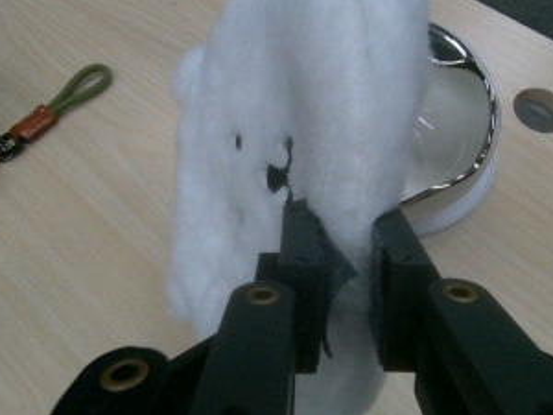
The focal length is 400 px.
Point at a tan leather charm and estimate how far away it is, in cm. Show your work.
Position in the image: (30, 128)
Edge pixels: (15, 139), (51, 111)
Apparent size = sqrt((51 - 15)^2 + (139 - 111)^2) = 46 px
Actual size: about 3.9 cm
Depth = focal length * actual size / apparent size = 400 * 3.9 / 46 = 33.9 cm
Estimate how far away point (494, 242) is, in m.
0.311
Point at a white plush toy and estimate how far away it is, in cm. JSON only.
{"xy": [303, 76], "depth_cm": 9.1}
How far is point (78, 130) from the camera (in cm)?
36.2
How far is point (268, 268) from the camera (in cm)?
8.7
